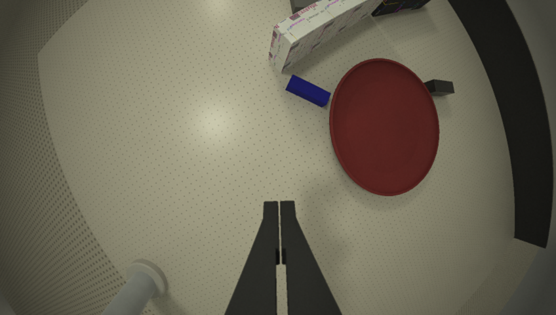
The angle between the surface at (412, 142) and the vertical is 90 deg.
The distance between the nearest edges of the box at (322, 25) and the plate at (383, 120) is 6.8 centimetres.
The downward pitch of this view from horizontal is 83 deg.
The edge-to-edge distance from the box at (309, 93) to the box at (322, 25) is 1.8 centimetres.
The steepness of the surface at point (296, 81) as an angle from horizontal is 0 deg.
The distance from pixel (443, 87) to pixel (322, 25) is 30.4 centimetres.
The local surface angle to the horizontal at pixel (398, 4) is 90 deg.
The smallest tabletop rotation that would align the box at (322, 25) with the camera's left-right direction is 40 deg.
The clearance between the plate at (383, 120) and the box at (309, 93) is 0.5 centimetres.
